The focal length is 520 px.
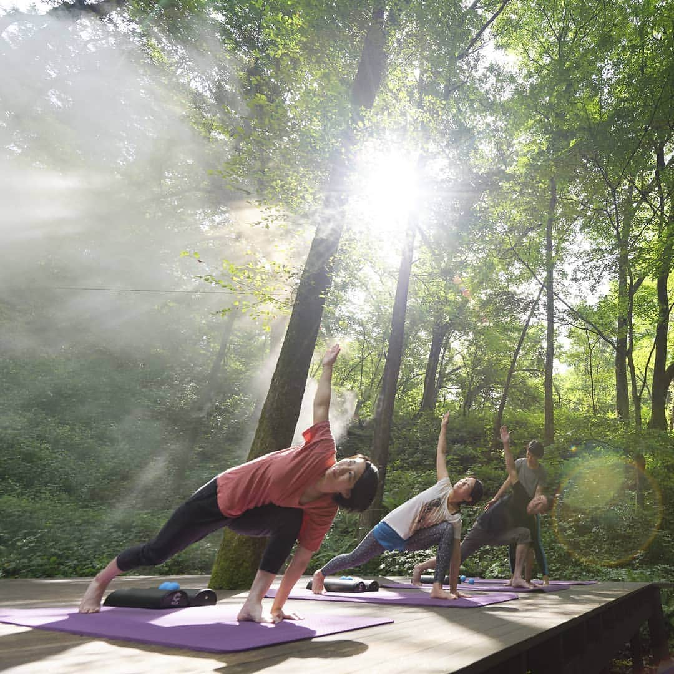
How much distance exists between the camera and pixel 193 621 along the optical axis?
2.71 meters

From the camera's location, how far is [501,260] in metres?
16.5

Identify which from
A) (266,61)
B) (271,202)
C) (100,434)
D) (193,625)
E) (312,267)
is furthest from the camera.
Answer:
(100,434)

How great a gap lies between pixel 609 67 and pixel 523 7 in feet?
13.3

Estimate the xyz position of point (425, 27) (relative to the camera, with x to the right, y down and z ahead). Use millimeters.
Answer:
(1683, -5865, 9867)

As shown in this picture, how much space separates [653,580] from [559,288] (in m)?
9.76

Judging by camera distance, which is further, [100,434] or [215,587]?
[100,434]

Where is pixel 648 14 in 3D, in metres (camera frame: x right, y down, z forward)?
(7.53, -7.80, 12.59)

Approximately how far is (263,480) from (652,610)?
20.4ft

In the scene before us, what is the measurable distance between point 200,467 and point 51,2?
16202 millimetres

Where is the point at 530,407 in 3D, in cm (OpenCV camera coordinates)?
(833, 305, 2242)

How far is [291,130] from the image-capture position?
8.91 meters

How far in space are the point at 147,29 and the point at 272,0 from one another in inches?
344

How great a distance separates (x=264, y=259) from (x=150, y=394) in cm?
1380

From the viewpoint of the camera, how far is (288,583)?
299 centimetres

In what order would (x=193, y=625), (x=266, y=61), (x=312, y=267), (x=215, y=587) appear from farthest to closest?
(x=266, y=61) → (x=312, y=267) → (x=215, y=587) → (x=193, y=625)

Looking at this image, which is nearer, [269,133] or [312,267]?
[312,267]

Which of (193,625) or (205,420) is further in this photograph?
(205,420)

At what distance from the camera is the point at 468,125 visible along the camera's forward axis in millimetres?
12508

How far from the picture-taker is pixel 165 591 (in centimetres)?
318

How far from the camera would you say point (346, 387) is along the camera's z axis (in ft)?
93.8

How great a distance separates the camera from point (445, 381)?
27.4m

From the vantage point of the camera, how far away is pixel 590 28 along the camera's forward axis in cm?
1430
